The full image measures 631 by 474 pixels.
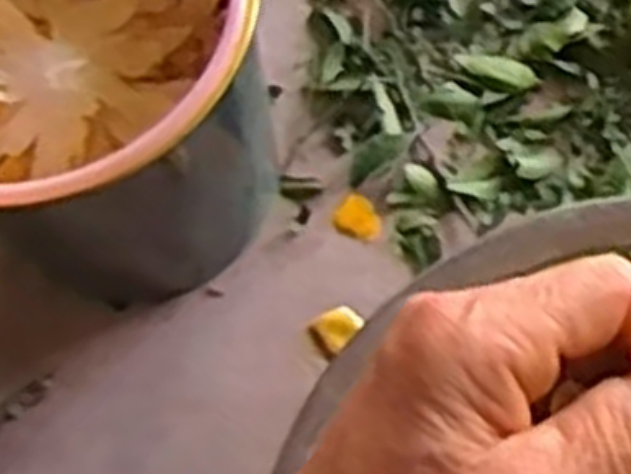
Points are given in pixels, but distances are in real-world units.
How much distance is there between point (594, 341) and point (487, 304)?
0.093ft

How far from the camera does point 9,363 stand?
2.798 feet

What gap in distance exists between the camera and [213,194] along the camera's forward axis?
29.02 inches

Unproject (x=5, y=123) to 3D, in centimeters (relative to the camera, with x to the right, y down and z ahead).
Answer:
(-16.6, -6.3, 71.8)

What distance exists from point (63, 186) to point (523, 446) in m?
0.392

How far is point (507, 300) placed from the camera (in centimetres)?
28.6

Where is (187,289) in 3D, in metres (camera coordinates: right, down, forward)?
(-0.080, 0.032, 0.843)

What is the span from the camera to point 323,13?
90.1 cm

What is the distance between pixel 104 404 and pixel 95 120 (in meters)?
0.217

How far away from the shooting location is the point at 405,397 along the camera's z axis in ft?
0.923

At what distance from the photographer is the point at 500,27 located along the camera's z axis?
0.878m

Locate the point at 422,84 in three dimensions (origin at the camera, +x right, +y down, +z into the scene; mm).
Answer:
(73, -105, 871)

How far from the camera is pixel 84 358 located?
2.787ft

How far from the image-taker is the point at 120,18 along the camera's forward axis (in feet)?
2.390

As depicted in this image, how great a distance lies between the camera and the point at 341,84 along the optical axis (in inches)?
34.43
